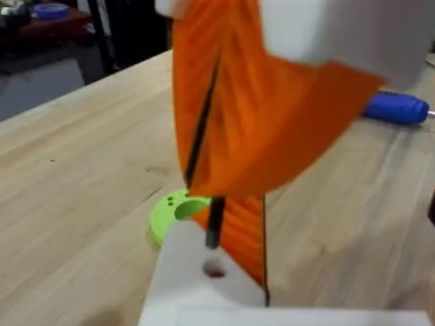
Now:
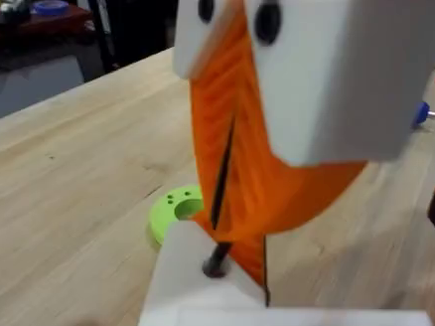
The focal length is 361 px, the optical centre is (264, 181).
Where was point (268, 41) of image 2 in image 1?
moved
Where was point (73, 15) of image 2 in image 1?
[74, 18]
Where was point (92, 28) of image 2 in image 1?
[93, 30]
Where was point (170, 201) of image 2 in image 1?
[170, 202]
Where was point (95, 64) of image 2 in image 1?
[95, 66]
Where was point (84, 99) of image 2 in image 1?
[85, 102]
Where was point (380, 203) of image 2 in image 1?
[381, 203]
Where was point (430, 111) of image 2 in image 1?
[430, 111]
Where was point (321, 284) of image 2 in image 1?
[321, 285]
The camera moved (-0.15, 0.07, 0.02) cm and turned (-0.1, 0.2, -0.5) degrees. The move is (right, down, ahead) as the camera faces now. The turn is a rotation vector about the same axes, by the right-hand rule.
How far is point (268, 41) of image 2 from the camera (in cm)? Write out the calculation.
Match in image 1: it moved, so can't triangulate
Depth by eye ≈ 9.4 cm
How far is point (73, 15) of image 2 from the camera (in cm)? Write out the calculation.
Match in image 1: (74, 18)
Lens distortion: small
Corrected for the turn = (74, 18) rotated by (0.1, -0.2, 0.5) degrees = (74, 15)
Disparity in x = 74 - 73 = 1 px, too small to triangulate
Depth by eye ≈ 137.0 cm
